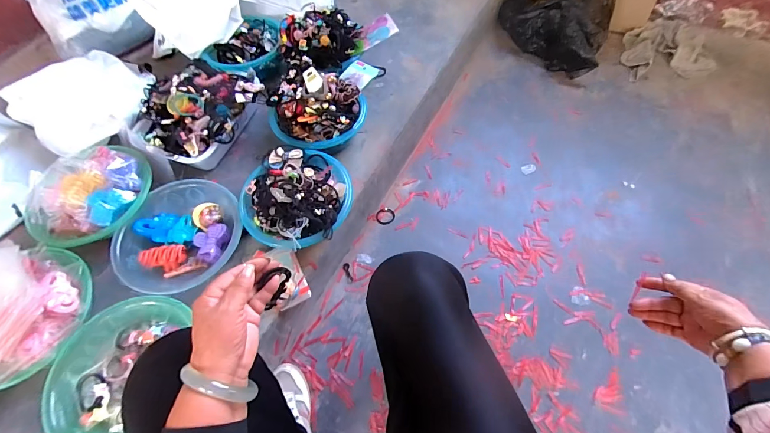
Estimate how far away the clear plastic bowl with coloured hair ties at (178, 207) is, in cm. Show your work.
Opposite edges: (112, 238), (240, 238)
Actual span ≈ 26.0 cm
Span in the image = 240 − 112 = 128 px
Focal length ≈ 330 px
Depth = focal length × actual span / span in the image = 330 × 26.0 / 128 = 67.0 cm
